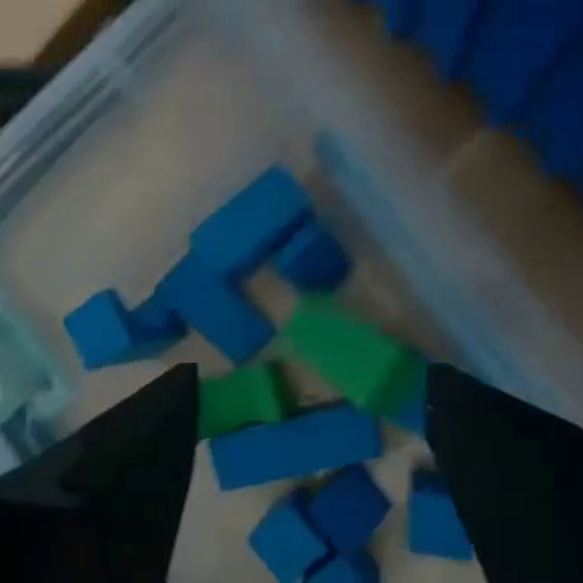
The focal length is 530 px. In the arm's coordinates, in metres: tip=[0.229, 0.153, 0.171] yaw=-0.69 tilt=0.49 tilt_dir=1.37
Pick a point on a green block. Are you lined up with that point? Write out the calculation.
Green block: at (361, 361)
Where the gripper would land: (367, 360)
Gap right in the image ≈ -0.003 m
Gap up in the image ≈ -0.001 m
Image right, in the arm's axes = (cos(yaw), sin(yaw)) = (cos(-0.69), sin(-0.69)) = (0.771, -0.637)
Image up, in the arm's axes = (-sin(yaw), cos(yaw)) = (0.637, 0.771)
Move = gap right * image right + gap up * image up = -0.003 * (0.771, -0.637) + (-0.001) * (0.637, 0.771) = (-0.003, 0.001) m
Goal = tip + move = (0.229, 0.153) + (-0.003, 0.001) = (0.226, 0.154) m
Length of the move = sqrt((-0.003)^2 + 0.001^2) = 0.003 m
Lined up (within 0.02 m)? 0.003 < 0.02, so yes
